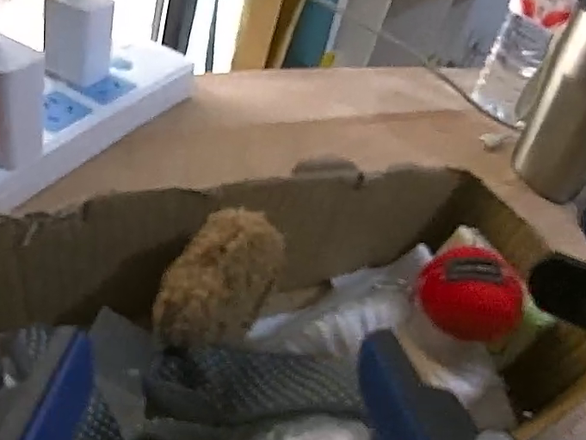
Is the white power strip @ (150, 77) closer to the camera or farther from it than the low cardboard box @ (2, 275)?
farther

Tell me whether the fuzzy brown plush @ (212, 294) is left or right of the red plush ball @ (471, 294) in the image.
left

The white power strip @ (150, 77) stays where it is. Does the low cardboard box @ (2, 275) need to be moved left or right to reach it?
right

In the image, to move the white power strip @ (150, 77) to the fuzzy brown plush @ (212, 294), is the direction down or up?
down

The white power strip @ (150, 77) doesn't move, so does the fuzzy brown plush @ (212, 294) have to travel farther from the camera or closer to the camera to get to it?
farther

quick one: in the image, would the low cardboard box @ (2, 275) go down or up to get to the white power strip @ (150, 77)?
up

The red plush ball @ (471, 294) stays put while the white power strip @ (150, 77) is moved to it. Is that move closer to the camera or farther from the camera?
closer

